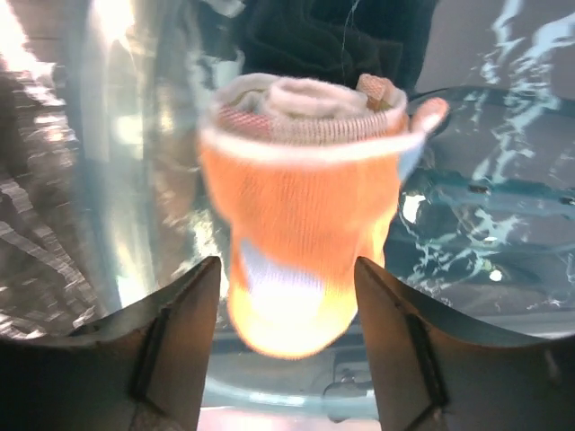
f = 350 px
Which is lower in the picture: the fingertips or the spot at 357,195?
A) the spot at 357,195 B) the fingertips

B) the fingertips

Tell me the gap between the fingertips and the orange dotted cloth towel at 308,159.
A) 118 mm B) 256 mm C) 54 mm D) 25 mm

C) 54 mm

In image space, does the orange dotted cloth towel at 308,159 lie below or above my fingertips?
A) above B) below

A) above

